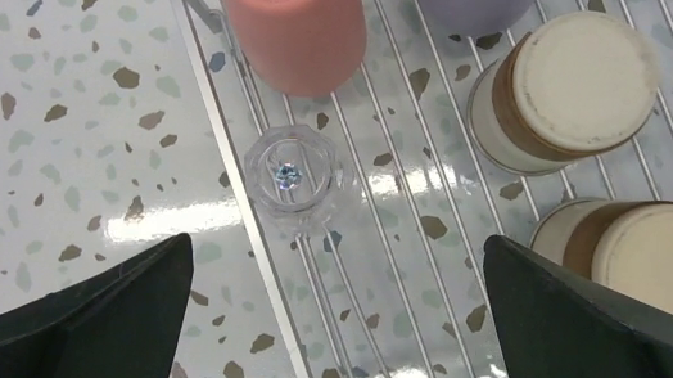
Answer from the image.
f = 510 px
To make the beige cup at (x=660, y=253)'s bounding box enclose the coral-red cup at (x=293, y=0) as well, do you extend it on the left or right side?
left
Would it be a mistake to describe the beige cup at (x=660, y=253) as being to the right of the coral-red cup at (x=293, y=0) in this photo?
no
